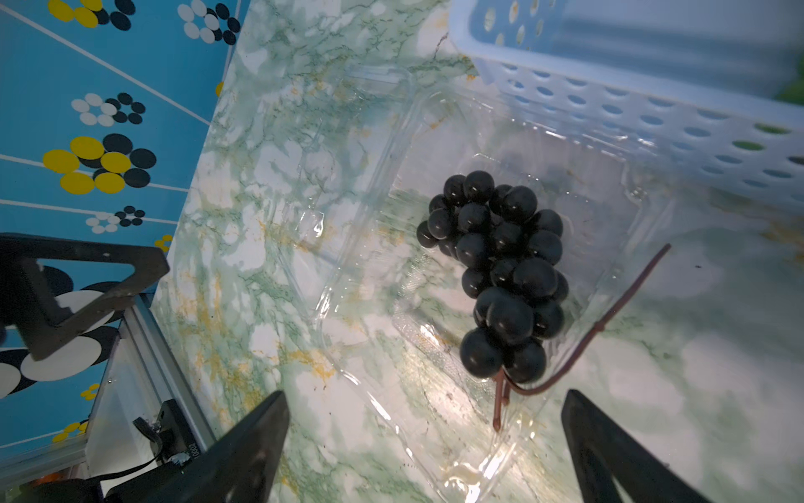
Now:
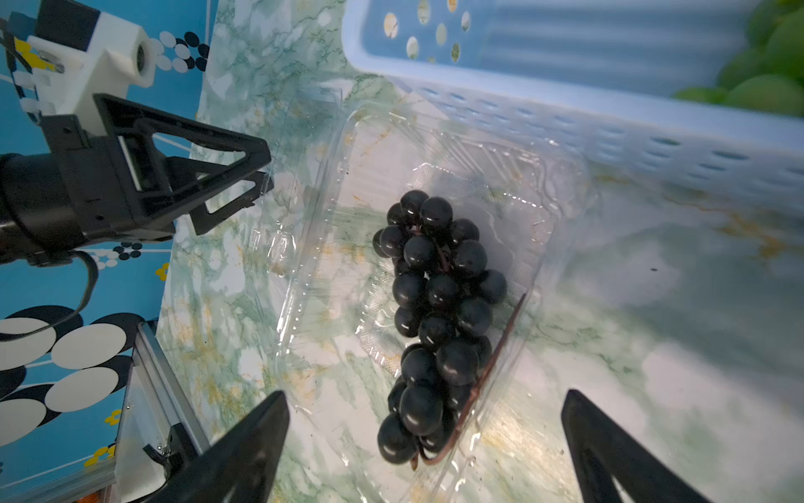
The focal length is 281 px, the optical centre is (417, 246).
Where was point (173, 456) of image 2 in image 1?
[165, 432]
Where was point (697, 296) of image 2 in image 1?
[737, 292]
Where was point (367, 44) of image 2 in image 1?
[472, 31]
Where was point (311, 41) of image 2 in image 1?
[362, 28]
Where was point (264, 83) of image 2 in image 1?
[304, 63]
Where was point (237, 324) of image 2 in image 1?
[251, 300]
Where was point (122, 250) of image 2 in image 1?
[124, 216]
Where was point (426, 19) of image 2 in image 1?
[513, 19]
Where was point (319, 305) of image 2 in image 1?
[351, 284]
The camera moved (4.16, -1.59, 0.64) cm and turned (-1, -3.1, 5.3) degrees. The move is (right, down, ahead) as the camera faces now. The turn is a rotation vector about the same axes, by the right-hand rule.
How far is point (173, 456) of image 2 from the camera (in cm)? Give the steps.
Same point in image 1: (165, 432)
Lens distortion: small, but non-square pixels can throw off triangulation
Depth by eye ≈ 36.7 cm
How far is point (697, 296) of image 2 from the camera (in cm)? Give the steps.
Same point in image 1: (737, 292)
Lens distortion: small
Corrected for the turn = (737, 292) rotated by (1, 3.1, -5.3) degrees = (777, 258)
Disparity in x = 777 − 697 = 80 px
Pixels from centre = 777 − 417 = 360 px
Depth = (focal length × move right − pixels from centre × move ahead) ÷ disparity = (281 × 4.16 − 360 × 0.64) ÷ 80 = (1168.96 − 230.4) ÷ 80 = 938.56 ÷ 80 = 11.7 cm
